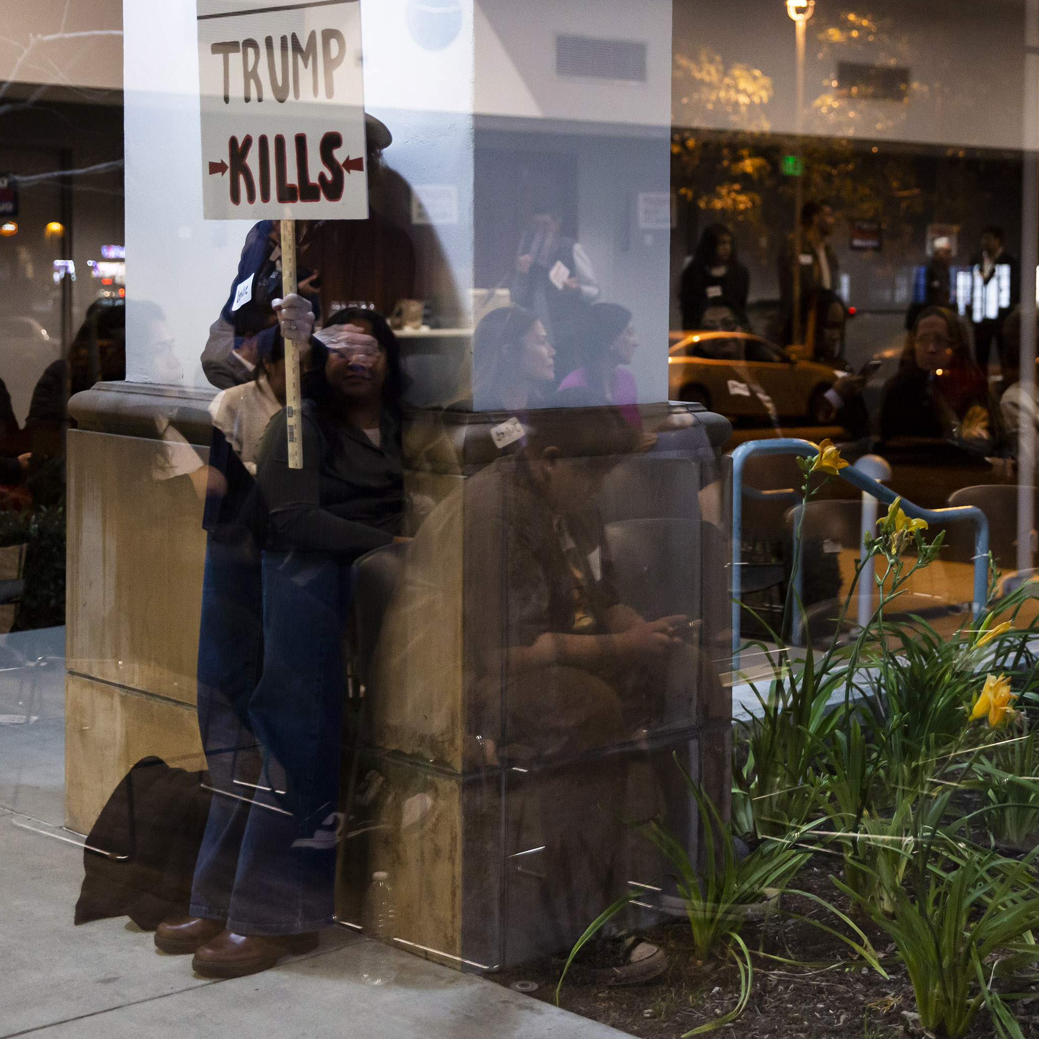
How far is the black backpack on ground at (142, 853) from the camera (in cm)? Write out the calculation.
Opposite edges: (161, 760), (130, 918)
Physical span ≈ 33.5 cm
Apparent span = √((161 - 130)² + (918 - 760)²) = 161 px
Focal length ≈ 1630 px
Distance = focal length × physical span / apparent span = 1630 × 33.5 / 161 = 339.2 cm
